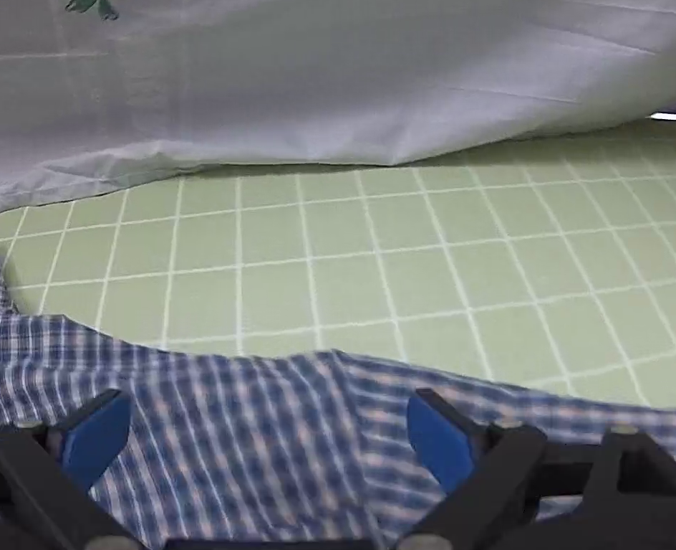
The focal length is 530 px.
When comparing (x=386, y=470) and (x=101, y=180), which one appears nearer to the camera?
(x=386, y=470)

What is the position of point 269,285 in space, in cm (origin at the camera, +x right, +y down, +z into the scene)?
(-3.6, 0.5, 28.1)

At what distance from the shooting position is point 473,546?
59 mm

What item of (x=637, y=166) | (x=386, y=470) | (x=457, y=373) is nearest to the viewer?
(x=386, y=470)

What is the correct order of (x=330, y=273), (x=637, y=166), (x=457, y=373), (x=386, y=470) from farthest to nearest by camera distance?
1. (x=637, y=166)
2. (x=330, y=273)
3. (x=457, y=373)
4. (x=386, y=470)

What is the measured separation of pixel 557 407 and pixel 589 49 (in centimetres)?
22.5

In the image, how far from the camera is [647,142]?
1.220ft

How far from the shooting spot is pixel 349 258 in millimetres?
294

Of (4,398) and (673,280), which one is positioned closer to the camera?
(4,398)

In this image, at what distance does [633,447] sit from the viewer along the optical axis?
0.268 feet

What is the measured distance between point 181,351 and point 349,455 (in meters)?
0.103

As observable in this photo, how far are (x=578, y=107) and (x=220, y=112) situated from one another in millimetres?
240

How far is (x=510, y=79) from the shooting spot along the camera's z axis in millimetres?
314

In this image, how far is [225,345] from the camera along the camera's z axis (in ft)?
0.838

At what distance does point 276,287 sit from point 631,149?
11.65 inches

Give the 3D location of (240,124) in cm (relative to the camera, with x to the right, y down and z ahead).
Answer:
(-6.2, -9.7, 33.2)

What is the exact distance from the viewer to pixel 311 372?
22.9 cm

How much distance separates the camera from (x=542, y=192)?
13.00 inches

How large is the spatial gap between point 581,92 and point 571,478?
302 millimetres

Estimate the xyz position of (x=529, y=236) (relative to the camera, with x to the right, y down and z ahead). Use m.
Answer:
(0.114, -0.022, 0.303)

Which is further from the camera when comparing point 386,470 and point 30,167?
point 30,167

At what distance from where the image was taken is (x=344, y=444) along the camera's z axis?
0.202 m

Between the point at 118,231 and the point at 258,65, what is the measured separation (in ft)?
0.438
